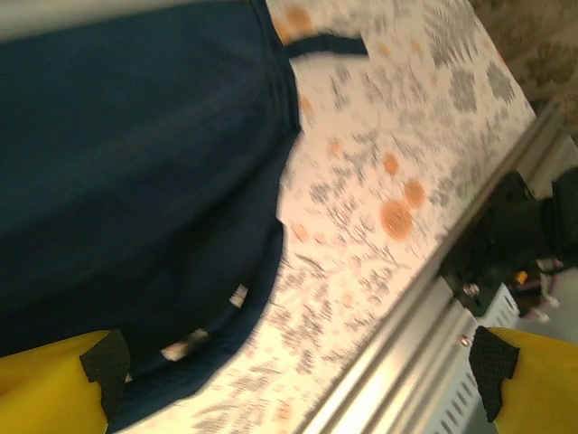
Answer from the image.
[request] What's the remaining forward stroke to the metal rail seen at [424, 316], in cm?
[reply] around 18.4 cm
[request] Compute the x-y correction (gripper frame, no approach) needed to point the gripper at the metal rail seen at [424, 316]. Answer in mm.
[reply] right 121 mm and down 153 mm
